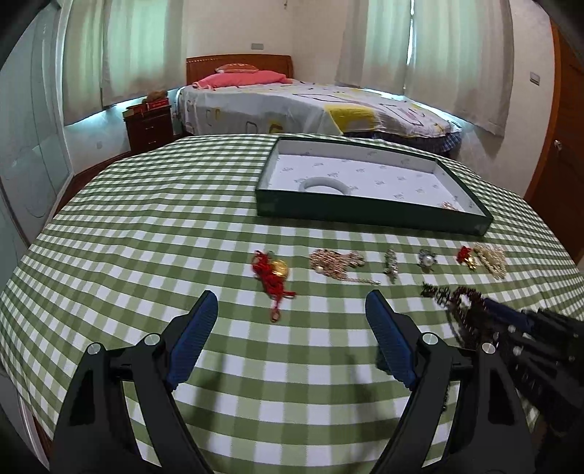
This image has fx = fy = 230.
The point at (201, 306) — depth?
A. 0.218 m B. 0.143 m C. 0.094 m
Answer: C.
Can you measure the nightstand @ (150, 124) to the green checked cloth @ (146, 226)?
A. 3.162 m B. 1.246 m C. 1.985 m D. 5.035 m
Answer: C.
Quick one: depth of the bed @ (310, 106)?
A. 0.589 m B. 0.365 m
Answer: A.
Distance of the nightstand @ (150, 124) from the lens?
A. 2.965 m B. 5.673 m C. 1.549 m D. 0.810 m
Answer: C.
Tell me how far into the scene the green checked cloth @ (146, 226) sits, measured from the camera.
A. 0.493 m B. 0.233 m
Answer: B.
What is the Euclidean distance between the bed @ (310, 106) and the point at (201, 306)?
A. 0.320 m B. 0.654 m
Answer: B.
